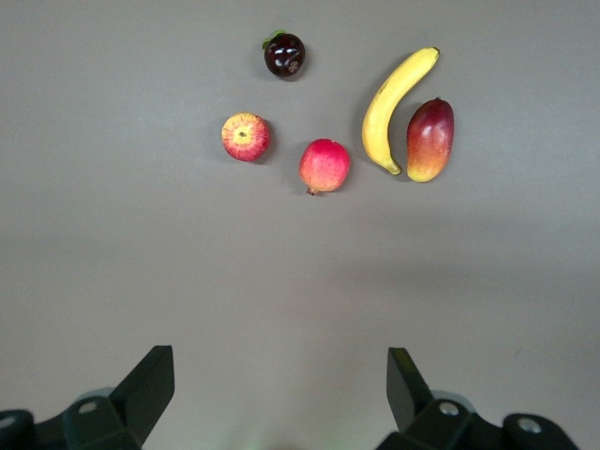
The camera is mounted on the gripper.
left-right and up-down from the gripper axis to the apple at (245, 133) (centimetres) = 7.4 to the left, 16.8 up
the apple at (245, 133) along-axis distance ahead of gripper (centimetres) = 37.9
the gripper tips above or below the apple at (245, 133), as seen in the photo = below
